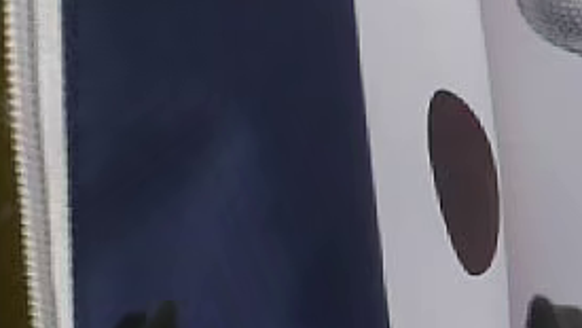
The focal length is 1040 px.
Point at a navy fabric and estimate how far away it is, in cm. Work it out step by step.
Position in the image: (214, 92)
Edges: (76, 208), (371, 187)
Size in pixels = sqrt((371 - 76)^2 + (208 - 187)^2) = 296 px
Real size: about 4.3 cm
Depth = focal length * real size / size in pixels = 1040 * 4.3 / 296 = 15.1 cm
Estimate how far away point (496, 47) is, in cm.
36.0
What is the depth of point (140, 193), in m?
0.147
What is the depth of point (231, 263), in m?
0.147
